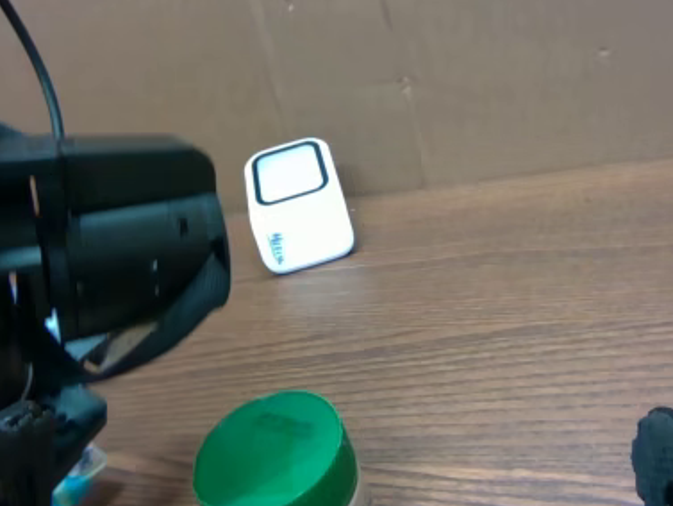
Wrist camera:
Estimate the distance that separates pixel (277,227) and pixel (631,134). In centimetres, please. Reply in plain English. The estimated distance from pixel (631,134) to pixel (277,227) is 35.8 cm.
What's the camera depth reading for pixel (631,134)? In centimetres, please. Reply in plain English. The z-distance from the camera to pixel (631,134) is 55.4 cm.
Please report the distance between the lens and pixel (377,201). In centimetres, please. Reply in plain English. The scene depth at pixel (377,201) is 65.4 cm.
Where along the depth axis is pixel (288,160), counting from the camera? In centimetres, please. Reply in plain English. The scene depth at pixel (288,160) is 58.7 cm.
pixel (482,367) or pixel (163,172) nearer to camera
Reply in plain English. Comparing how far pixel (482,367) and pixel (163,172) are from the camera, the nearer is pixel (163,172).
